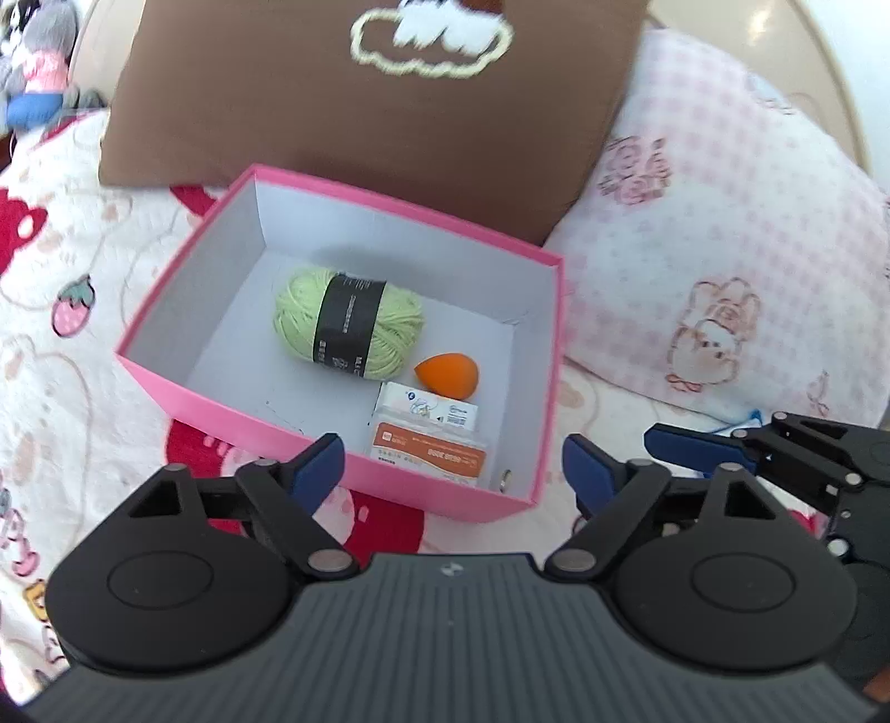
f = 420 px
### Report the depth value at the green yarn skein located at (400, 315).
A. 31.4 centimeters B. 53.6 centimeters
A

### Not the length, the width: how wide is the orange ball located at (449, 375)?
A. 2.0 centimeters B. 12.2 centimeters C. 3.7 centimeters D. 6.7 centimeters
C

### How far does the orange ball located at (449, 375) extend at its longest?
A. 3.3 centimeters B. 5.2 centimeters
B

